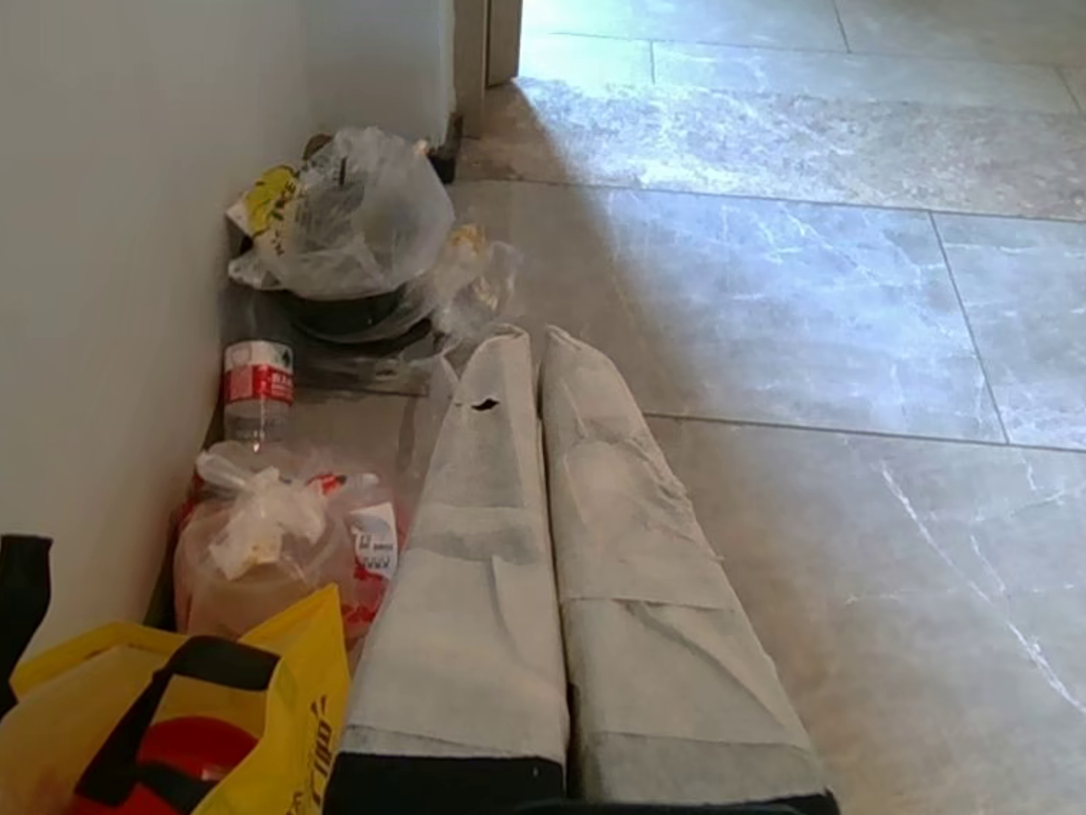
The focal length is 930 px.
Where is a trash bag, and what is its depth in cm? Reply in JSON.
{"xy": [346, 218], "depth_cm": 85.3}
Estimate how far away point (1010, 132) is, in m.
1.269
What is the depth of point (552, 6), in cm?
150.3
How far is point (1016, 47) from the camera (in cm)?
141.1
